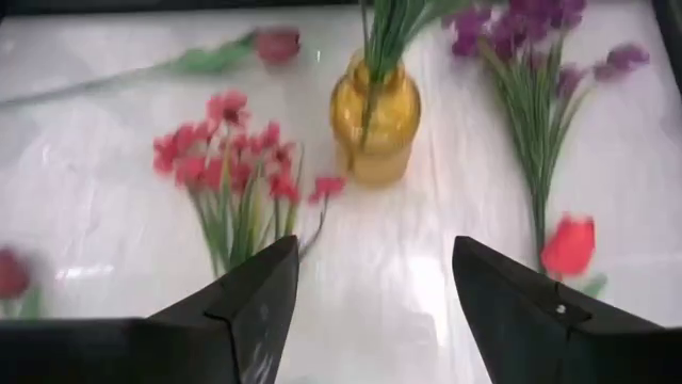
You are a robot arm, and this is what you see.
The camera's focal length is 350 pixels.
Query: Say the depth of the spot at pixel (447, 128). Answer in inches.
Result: Somewhere near 13.0 in.
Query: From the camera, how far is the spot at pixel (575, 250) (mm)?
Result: Close to 258 mm.
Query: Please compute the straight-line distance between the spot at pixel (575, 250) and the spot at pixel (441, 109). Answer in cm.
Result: Approximately 16.8 cm.
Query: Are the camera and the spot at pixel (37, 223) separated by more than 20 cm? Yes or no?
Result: Yes
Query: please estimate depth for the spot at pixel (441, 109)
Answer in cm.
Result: Looks like 33.5 cm.
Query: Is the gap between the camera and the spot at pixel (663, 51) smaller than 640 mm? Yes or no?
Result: Yes
